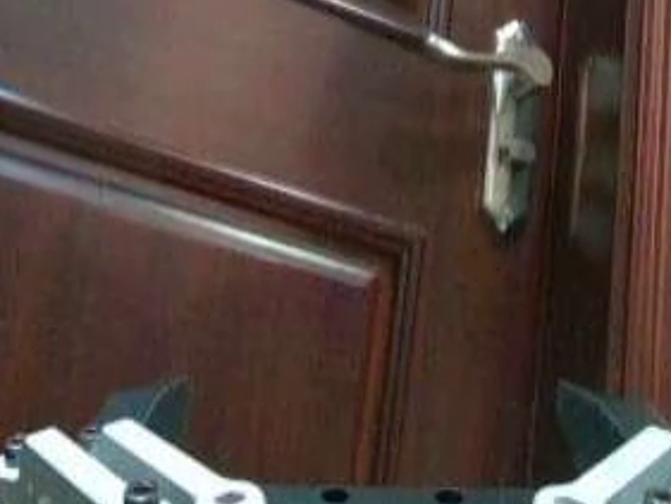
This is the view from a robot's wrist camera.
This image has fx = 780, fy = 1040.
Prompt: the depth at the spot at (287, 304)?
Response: I'd say 0.629 meters.

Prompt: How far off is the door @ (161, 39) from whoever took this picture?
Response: The camera is 0.616 meters from the door @ (161, 39).

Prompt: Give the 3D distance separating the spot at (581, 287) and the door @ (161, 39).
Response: They're about 0.375 meters apart.

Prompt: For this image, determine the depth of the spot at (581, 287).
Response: Somewhere near 0.637 meters.

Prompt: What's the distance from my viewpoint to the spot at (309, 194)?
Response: It's 0.642 meters away.

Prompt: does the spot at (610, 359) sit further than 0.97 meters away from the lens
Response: No.

